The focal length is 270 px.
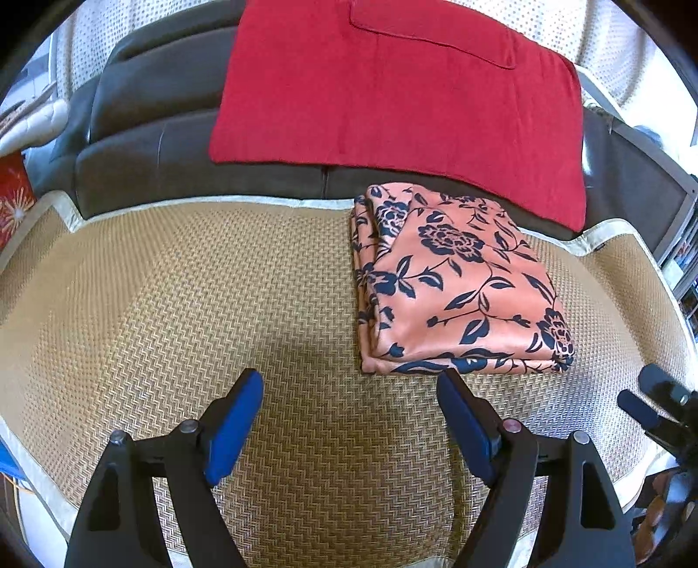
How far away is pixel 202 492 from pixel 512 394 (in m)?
0.255

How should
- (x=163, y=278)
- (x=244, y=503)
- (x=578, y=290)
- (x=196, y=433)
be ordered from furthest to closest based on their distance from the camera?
(x=578, y=290) > (x=163, y=278) > (x=244, y=503) > (x=196, y=433)

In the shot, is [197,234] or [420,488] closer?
[420,488]

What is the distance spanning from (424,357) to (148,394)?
242 mm

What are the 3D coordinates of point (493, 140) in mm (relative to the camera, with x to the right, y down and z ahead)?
(265, -285, 383)

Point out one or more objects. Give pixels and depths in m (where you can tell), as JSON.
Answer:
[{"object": "dark grey cushion", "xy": [144, 144], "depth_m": 0.328}, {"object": "woven straw mat", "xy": [218, 306], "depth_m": 0.252}, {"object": "red box", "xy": [13, 197]}, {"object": "red cloth", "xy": [393, 96], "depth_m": 0.351}]

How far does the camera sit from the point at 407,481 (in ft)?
0.551

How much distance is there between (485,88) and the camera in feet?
1.127

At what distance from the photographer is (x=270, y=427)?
18.7cm

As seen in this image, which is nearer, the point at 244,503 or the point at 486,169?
the point at 244,503

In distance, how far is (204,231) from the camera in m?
0.326

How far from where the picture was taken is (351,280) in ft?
0.976

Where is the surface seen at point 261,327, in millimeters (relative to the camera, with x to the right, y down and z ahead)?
(-82, 28, 246)

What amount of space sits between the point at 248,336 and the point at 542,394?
296mm

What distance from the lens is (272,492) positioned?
154mm

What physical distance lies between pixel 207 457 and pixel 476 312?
21.2 centimetres

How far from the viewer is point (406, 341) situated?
20.2cm

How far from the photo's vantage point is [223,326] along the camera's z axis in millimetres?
239
